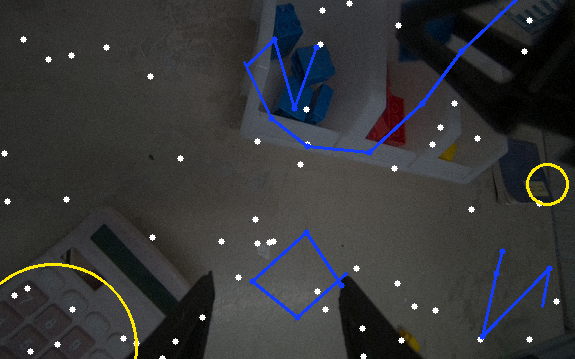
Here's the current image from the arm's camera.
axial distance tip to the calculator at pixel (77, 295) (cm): 3.2
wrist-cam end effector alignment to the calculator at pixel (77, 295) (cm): left 14.1, then down 5.0
